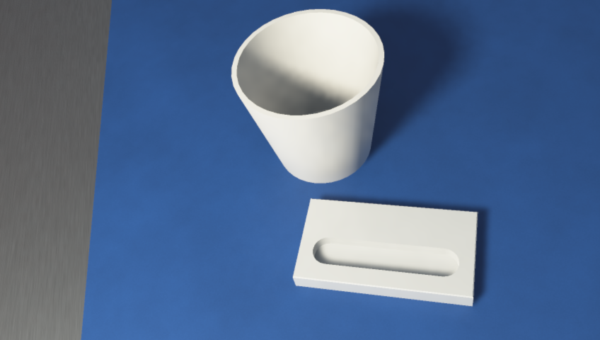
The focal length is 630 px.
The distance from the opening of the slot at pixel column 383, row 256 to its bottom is 0.007m.
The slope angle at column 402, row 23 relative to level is 0 degrees.
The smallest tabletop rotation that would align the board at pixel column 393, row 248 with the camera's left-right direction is 12 degrees.
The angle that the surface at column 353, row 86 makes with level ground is 80 degrees.
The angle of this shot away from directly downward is 37 degrees.
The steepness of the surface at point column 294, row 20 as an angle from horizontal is 80 degrees.
